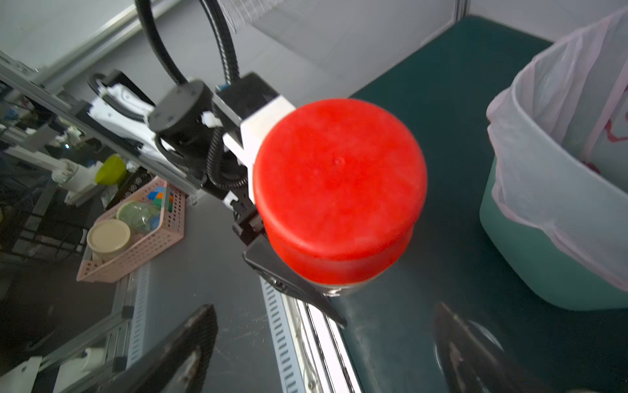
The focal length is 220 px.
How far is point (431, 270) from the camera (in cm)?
39.1
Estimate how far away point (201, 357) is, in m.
0.09
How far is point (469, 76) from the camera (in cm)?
57.1
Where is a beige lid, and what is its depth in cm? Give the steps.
Position in the image: (110, 232)
Opposite edges: (104, 220), (113, 251)
Size in the image = √((113 - 104)² + (251 - 220)²) = 32 px
True size ≈ 8.1 cm
Distance from the camera = focal length · true size / size in the image = 220 · 8.1 / 32 = 55.7 cm
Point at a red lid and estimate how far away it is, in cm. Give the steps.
Position in the image: (341, 174)
Opposite edges: (263, 220), (423, 159)
Size in the image = √((423 - 263)² + (220 - 159)²) = 171 px
True size ≈ 5.8 cm
Distance from the camera = focal length · true size / size in the image = 220 · 5.8 / 171 = 7.5 cm
